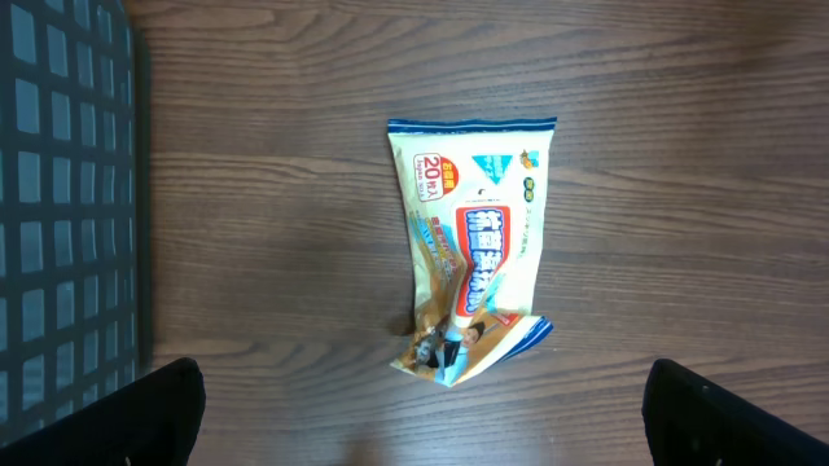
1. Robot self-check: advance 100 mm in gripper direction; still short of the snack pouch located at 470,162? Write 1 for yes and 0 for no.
1
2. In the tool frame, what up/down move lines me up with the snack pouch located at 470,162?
Down 2.2 cm
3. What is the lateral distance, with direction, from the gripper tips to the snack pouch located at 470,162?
Right 4.3 cm
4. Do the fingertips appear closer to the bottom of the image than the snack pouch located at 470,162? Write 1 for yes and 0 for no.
1
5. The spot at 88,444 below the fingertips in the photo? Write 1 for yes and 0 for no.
1
